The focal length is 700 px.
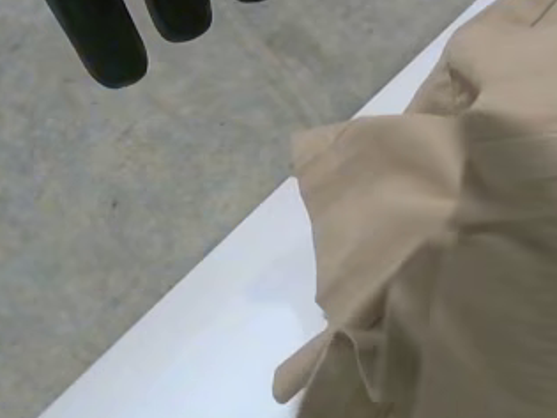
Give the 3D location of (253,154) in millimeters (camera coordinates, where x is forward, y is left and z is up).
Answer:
(732, 24, 56)

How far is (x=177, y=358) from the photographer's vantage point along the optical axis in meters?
0.559

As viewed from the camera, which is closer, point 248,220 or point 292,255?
point 292,255

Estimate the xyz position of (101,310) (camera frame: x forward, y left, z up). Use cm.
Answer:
(71.0, 17.1, -10.0)

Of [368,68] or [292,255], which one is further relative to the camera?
[368,68]

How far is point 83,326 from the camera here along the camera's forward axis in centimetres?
70.7

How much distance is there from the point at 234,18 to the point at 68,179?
0.225 metres

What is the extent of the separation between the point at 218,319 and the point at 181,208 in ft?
0.617

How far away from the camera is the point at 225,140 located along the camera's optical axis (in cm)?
72.2

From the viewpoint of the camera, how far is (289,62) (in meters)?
0.731

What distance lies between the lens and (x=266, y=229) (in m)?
0.657

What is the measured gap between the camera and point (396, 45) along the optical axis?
76.0 cm

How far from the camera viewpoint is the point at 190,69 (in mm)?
704

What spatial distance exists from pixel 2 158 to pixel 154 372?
9.91 inches

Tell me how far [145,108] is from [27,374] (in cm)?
27.8

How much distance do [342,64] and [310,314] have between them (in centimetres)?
37.7

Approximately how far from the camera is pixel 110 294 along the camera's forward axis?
0.710m

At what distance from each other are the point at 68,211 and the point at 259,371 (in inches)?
12.89

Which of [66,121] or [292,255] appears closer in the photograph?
[292,255]

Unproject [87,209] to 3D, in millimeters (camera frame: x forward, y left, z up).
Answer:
(695, 180, -1)

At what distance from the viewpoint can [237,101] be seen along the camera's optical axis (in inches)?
28.39
